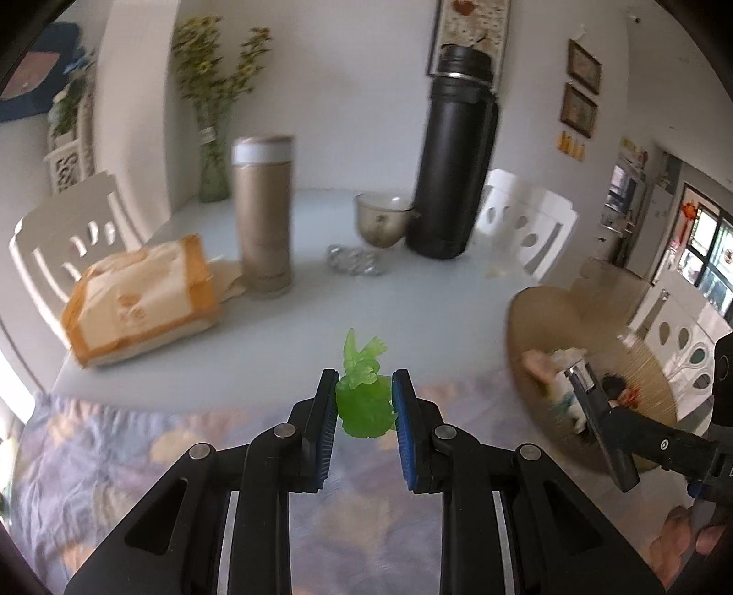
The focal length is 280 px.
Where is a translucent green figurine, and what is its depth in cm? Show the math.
Pixel: (365, 397)
Edge pixels: (336, 386), (391, 380)
Size in the image = sqrt((391 - 336)^2 + (386 - 380)^2) = 55 px
Actual size: about 2.3 cm
Distance = focal length * actual size / size in the image = 280 * 2.3 / 55 = 11.7 cm
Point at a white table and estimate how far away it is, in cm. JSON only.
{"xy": [320, 297], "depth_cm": 36.4}
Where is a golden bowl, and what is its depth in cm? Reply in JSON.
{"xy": [531, 321], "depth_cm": 29.8}
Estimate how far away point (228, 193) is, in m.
0.70
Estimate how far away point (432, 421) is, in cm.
8.7
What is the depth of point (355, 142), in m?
0.74
